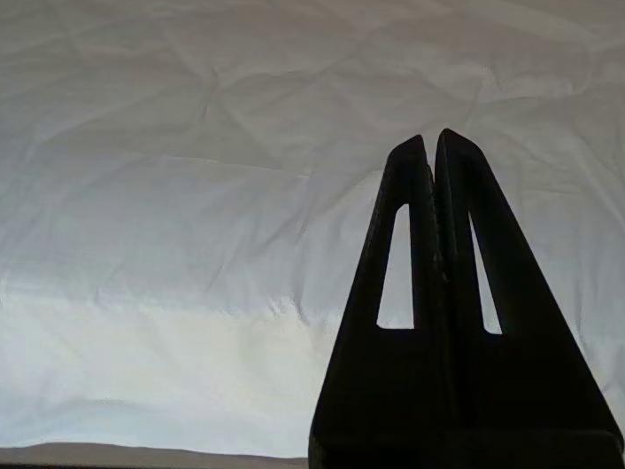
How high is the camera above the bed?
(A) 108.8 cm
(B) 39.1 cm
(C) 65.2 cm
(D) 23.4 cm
B
